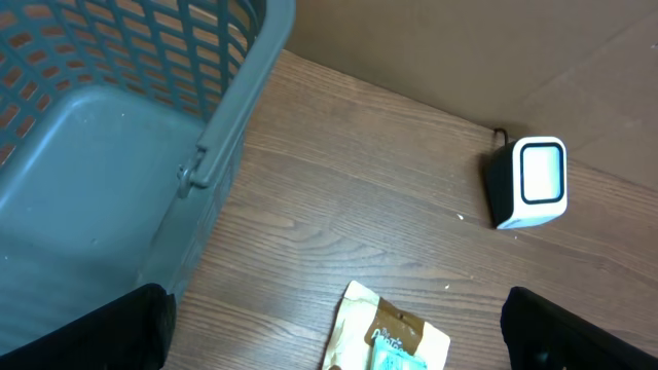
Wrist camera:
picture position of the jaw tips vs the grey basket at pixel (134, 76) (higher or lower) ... lower
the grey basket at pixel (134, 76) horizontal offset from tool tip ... left: 23.0 cm
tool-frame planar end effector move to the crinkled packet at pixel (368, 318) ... right: 4.7 cm and down: 26.0 cm
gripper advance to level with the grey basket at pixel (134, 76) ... 33.3 cm
